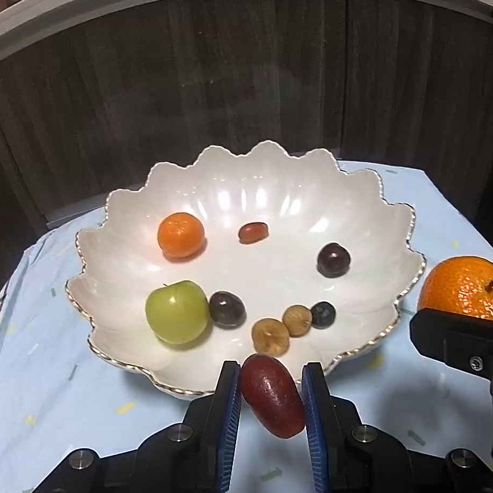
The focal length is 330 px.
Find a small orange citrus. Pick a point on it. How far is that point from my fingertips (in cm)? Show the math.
Where the fingertips would meet: pixel (270, 374), depth ~ 13.1 cm
Small orange citrus: pixel (180, 234), depth ~ 29.2 cm
Ahead = object depth - fingertip depth = 29.2 - 13.1 = 16.1 cm
Right of the fingertips ~ -8.3 cm
Down from the fingertips ~ -8.5 cm
Total distance = sqrt(ahead**2 + right**2 + down**2) = sqrt(16.1**2 + (-8.3)**2 + (-8.5)**2) = 20.0 cm
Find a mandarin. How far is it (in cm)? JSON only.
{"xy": [468, 290], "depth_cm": 10.7}
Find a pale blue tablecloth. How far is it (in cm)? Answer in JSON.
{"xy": [24, 353], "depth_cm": 24.5}
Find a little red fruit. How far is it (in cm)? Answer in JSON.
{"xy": [252, 231], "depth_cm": 31.7}
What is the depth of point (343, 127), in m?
0.539
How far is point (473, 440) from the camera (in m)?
0.185
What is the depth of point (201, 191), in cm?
33.7
